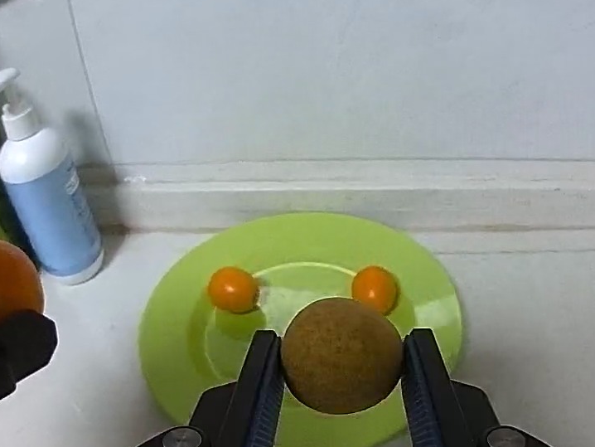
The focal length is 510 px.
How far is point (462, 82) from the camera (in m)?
0.37
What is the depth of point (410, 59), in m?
0.36
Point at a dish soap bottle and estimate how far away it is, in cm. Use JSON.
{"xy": [37, 169], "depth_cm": 32.5}
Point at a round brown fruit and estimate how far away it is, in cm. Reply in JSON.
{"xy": [341, 356], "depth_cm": 10.3}
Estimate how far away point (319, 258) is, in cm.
39.9
